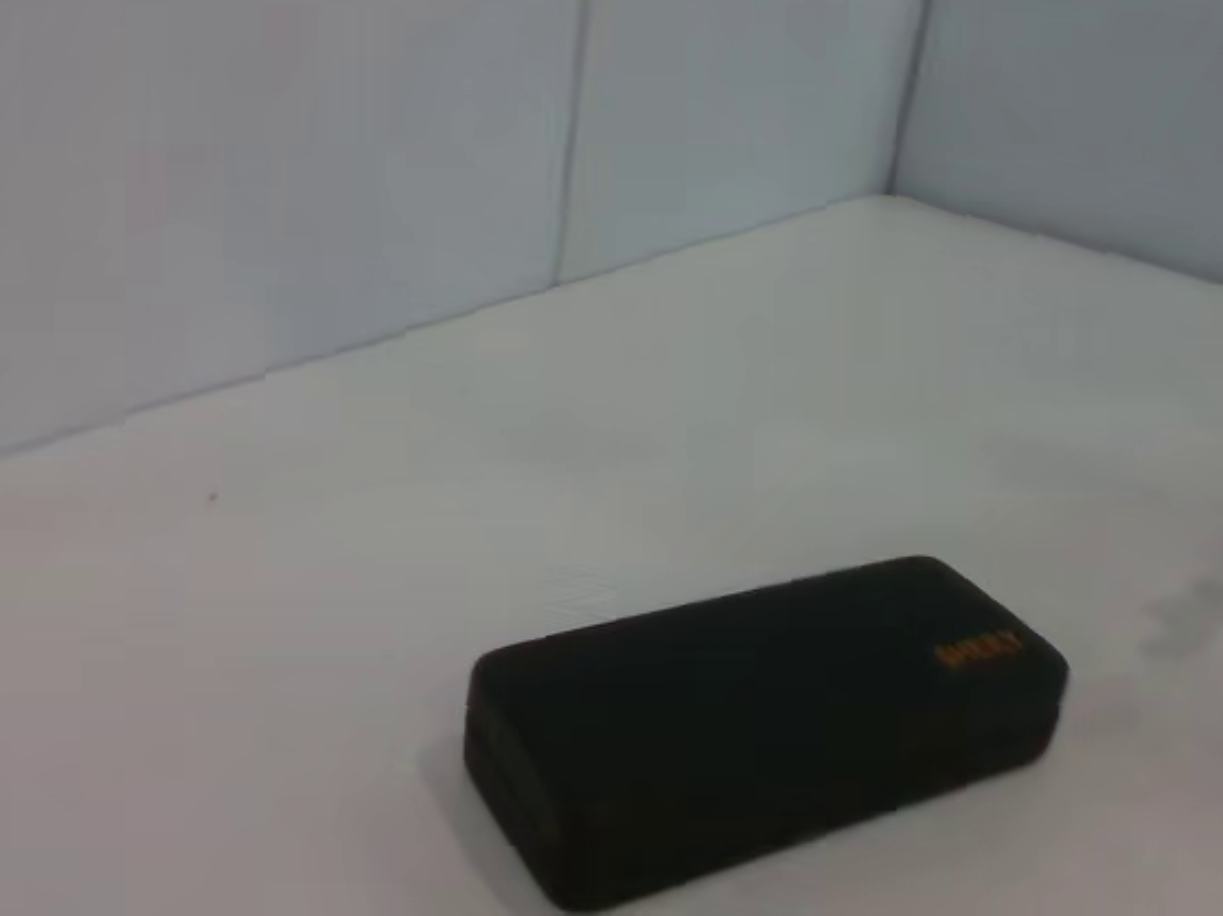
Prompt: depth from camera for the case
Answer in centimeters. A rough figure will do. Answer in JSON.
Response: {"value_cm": 34}

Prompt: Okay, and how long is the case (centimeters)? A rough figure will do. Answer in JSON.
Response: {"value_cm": 17}

